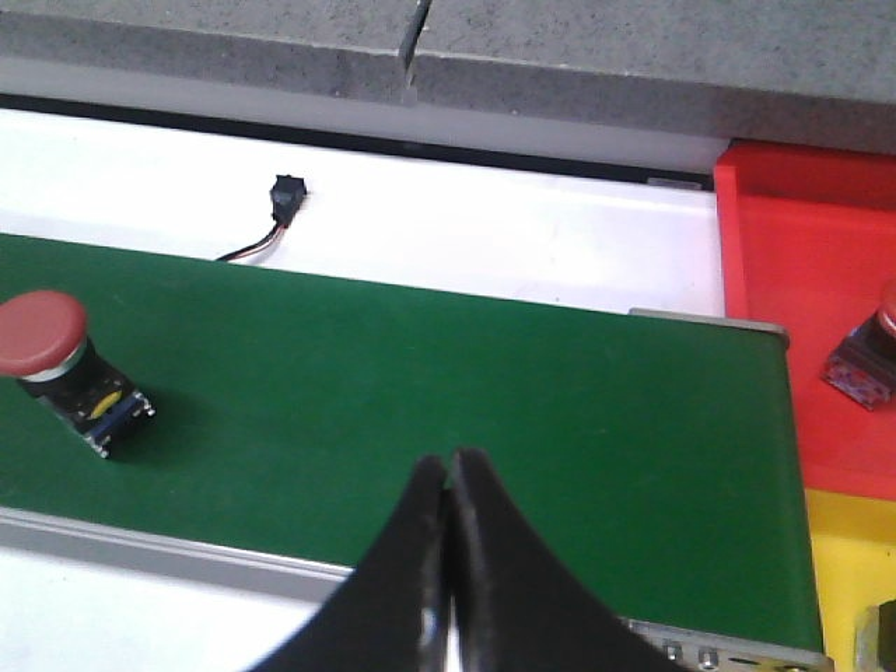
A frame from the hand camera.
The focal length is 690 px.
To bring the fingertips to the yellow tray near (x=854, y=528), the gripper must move 201 mm right, 149 mm down and 193 mm forward.
